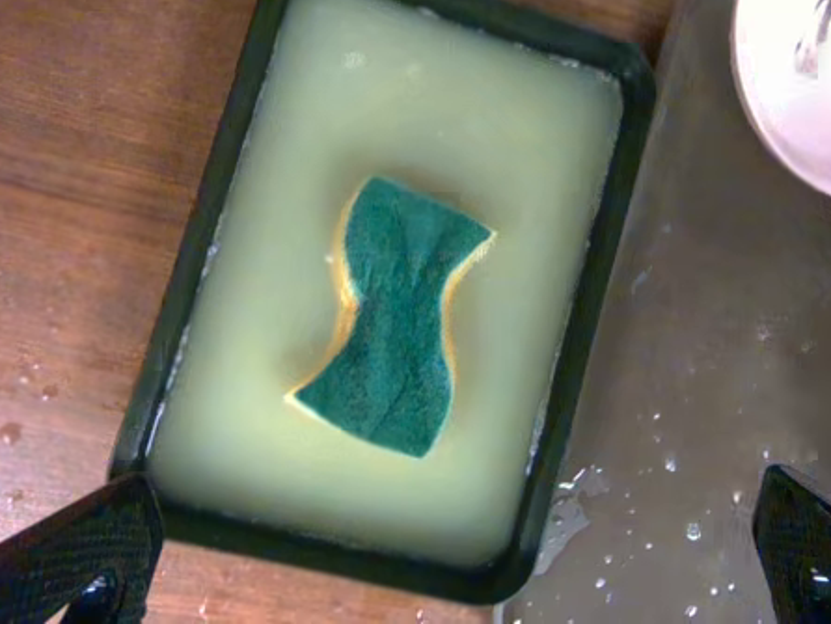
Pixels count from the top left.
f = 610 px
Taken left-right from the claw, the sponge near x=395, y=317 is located 32 mm to the left.
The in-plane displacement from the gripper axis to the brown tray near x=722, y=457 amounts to 145 mm to the right and 158 mm down.
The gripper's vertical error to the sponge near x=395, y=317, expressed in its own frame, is 70 mm down.
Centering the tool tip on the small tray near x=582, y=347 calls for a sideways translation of 64 mm to the right.
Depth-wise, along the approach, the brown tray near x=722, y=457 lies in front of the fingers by 189 mm.
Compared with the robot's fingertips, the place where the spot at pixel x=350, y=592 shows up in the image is lower.
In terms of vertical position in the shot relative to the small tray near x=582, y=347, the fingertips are further down.
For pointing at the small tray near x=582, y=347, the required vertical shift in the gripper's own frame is down.
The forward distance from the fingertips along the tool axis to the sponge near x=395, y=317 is 189 mm.
